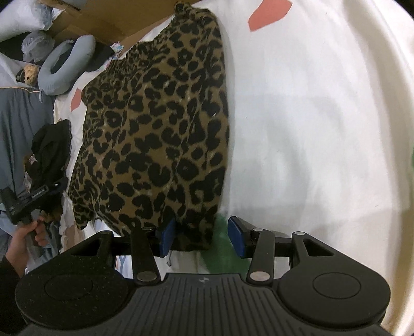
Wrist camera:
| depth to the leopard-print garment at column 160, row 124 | 19 centimeters. |
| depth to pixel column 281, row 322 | 4 centimeters. |
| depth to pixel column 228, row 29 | 17 centimeters. |
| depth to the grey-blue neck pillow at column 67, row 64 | 41 centimeters. |
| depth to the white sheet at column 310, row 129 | 11 centimeters. |
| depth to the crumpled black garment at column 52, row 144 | 40 centimeters. |
